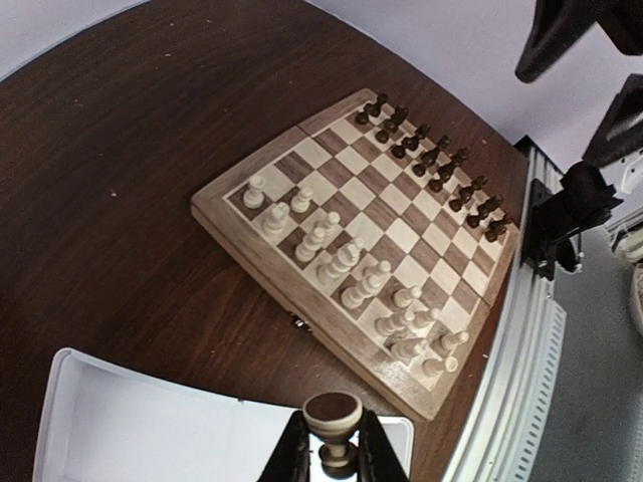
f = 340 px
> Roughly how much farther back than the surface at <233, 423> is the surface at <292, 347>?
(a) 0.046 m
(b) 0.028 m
(a) 0.046 m
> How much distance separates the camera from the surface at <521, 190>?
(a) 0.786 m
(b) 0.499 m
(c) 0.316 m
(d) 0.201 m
(b) 0.499 m
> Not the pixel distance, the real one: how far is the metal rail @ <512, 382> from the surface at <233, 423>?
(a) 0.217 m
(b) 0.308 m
(b) 0.308 m
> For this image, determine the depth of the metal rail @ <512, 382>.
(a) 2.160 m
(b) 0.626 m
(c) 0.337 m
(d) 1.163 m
(c) 0.337 m
